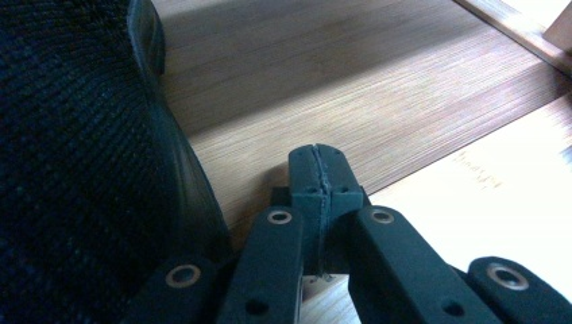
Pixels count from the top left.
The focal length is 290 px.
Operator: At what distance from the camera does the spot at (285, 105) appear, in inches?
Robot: 5.4
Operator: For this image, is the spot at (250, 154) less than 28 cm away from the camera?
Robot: yep
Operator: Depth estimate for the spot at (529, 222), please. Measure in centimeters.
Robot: 11.1
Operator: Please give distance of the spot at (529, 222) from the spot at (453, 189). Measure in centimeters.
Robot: 2.9
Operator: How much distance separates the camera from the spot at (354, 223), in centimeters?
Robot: 7.2
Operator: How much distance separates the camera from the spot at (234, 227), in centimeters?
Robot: 9.9
